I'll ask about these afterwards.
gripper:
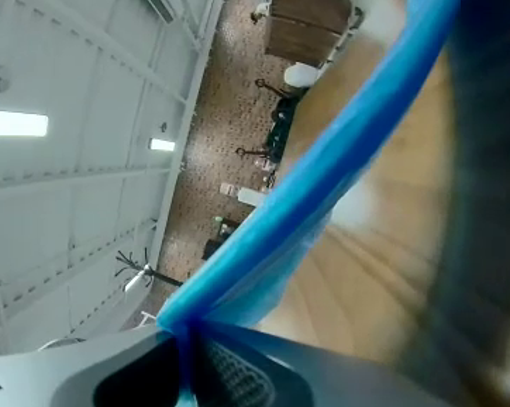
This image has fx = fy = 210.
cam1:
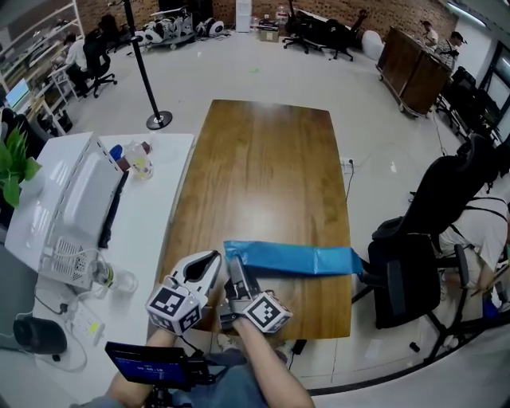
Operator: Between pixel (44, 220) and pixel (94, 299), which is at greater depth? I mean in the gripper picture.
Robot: pixel (94, 299)
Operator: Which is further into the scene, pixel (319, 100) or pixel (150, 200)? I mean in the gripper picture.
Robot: pixel (150, 200)
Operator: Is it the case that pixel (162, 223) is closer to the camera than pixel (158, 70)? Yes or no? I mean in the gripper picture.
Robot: no
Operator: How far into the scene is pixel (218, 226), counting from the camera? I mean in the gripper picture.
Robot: ~16.6 ft
